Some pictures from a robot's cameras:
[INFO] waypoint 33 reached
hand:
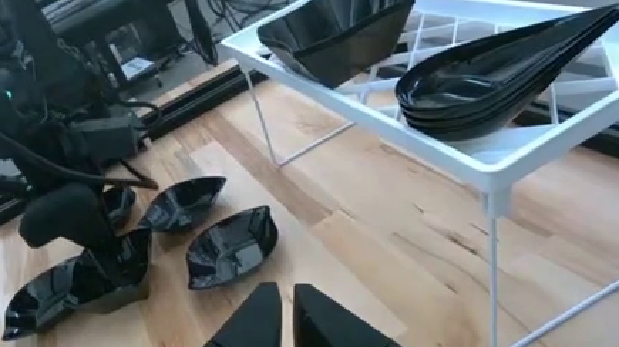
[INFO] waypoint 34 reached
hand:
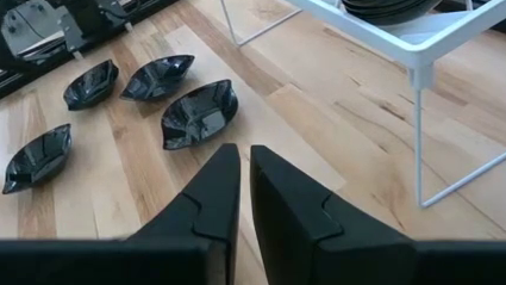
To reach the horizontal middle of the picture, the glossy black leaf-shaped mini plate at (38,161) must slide right.
